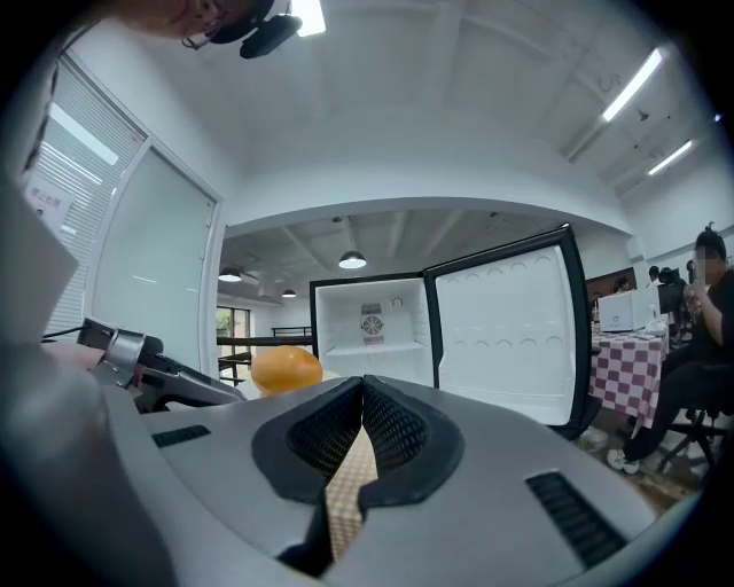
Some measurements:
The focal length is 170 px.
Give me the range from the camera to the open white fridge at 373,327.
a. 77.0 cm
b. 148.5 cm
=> a.
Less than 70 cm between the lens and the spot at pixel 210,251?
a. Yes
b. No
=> b.
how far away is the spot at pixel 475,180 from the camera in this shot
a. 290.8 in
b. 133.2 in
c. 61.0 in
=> c.
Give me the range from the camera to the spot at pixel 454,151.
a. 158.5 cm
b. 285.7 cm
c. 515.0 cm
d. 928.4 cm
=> a.
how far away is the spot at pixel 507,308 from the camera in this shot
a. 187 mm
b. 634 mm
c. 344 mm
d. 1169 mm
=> c.
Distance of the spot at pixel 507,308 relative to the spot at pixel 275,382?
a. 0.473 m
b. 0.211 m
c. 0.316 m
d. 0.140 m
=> a.
